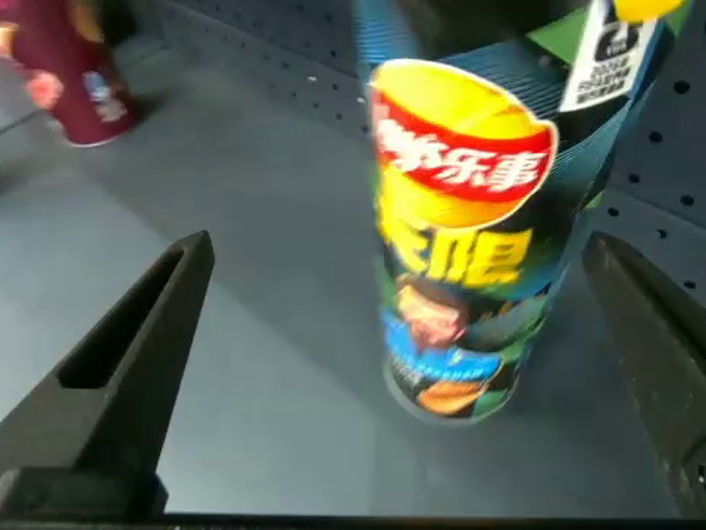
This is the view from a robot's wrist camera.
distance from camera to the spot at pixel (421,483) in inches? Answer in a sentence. Seen from the camera, the spot at pixel (421,483) lies at a depth of 8.4 in.
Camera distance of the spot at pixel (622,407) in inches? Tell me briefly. The depth of the spot at pixel (622,407) is 9.0 in.
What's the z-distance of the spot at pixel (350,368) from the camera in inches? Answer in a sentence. The estimated depth of the spot at pixel (350,368) from the camera is 10.0 in.
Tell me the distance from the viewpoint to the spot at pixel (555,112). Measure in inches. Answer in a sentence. The spot at pixel (555,112) appears at a camera distance of 3.6 in.
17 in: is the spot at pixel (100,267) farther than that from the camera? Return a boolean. False
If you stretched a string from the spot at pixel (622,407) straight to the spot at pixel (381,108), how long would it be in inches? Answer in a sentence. The Euclidean distance from the spot at pixel (622,407) to the spot at pixel (381,108) measures 7.8 in.
